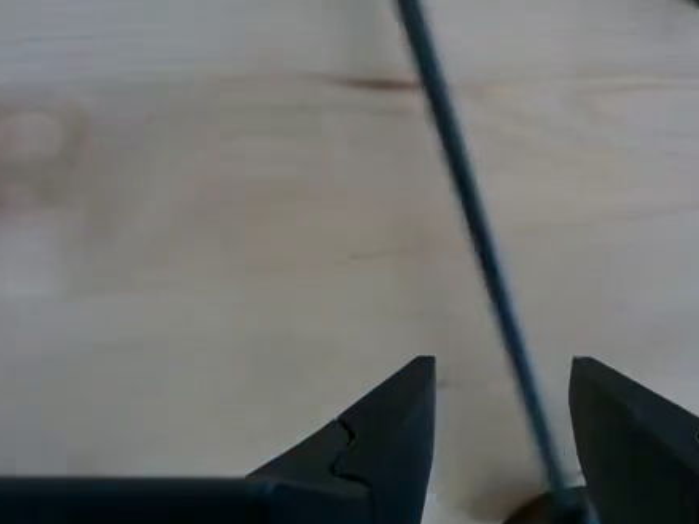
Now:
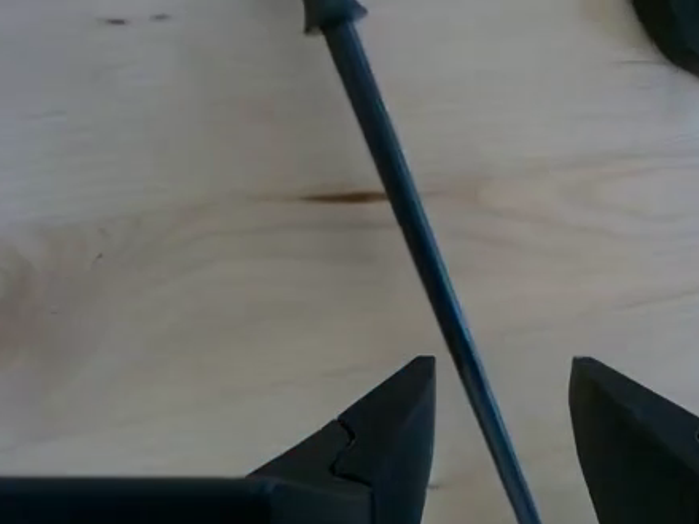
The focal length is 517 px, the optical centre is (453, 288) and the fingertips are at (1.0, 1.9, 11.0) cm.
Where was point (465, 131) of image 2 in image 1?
[485, 31]
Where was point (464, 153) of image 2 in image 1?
[483, 52]
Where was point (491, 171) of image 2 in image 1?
[508, 73]
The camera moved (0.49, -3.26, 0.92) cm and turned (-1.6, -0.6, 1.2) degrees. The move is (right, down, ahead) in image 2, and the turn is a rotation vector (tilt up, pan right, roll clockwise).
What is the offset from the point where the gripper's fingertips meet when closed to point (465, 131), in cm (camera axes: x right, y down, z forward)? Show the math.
In image 1: (485, 31)
Lens distortion: small
With the camera's turn undone = (485, 31) rotated by (1.6, 0.6, -1.2) degrees = (485, 12)
Disparity in y = 12 − 131 = -119 px
Pixels from centre = 12 − 288 = -276 px
Depth = (focal length × move down − pixels from centre × move ahead) ÷ disparity = (517 × (-3.26) − (-276) × 0.92) ÷ (-119) = (-1685.42 − (-253.92)) ÷ (-119) = -1431.5 ÷ (-119) = 12.0 cm
Right of the camera = (x − centre x) × depth ÷ focal length = (465 − 453) × 12.0 ÷ 517 = 0.3 cm
Down from the camera = (y − centre y) × depth ÷ focal length = (131 − 288) × 12.0 ÷ 517 = -3.6 cm
From the fingertips = (right, down, depth) − fingertips = (0.3, -3.6, 12.0) − (1.0, 1.9, 11.0) = (-0.7, -5.5, 1.0) cm
Would the fingertips close on that exact spot? no
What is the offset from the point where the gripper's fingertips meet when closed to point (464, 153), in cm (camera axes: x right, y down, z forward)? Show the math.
In image 1: (483, 52)
Lens distortion: small
With the camera's turn undone = (483, 52) rotated by (1.6, 0.6, -1.2) degrees = (484, 34)
Disparity in y = 34 − 153 = -119 px
Pixels from centre = 34 − 288 = -254 px
Depth = (focal length × move down − pixels from centre × move ahead) ÷ disparity = (517 × (-3.26) − (-254) × 0.92) ÷ (-119) = (-1685.42 − (-233.68)) ÷ (-119) = -1451.74 ÷ (-119) = 12.2 cm
Right of the camera = (x − centre x) × depth ÷ focal length = (464 − 453) × 12.2 ÷ 517 = 0.3 cm
Down from the camera = (y − centre y) × depth ÷ focal length = (153 − 288) × 12.2 ÷ 517 = -3.2 cm
From the fingertips = (right, down, depth) − fingertips = (0.3, -3.2, 12.2) − (1.0, 1.9, 11.0) = (-0.7, -5.1, 1.2) cm
Would the fingertips close on that exact spot? no
